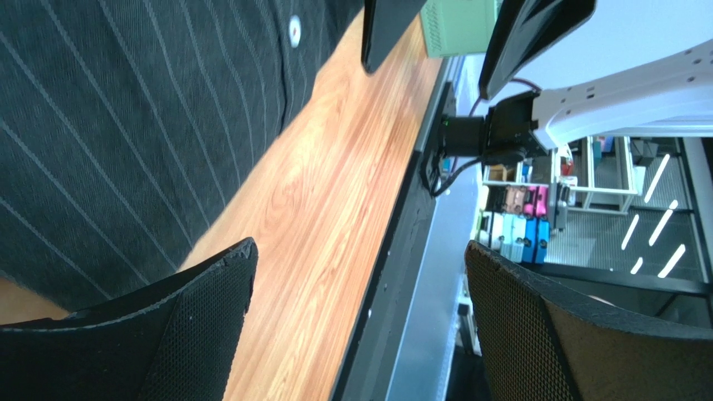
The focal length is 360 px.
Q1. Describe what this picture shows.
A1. A dark striped garment with a button lies on a wooden tabletop, with black gripper fingers at the edges, part of a robot arm at the upper right, and a room with shelving in the background.

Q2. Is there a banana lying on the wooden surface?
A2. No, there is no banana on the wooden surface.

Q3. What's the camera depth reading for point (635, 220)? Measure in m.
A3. Approximately 3.78 m.

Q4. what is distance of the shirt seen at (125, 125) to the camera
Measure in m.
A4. Approximately 0.12 m.

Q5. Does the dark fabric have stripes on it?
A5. Yes, the dark fabric has thin, light stripes.

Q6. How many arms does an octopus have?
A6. Eight arms

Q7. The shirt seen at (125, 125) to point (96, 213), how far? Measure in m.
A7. Approximately 0.03 m.

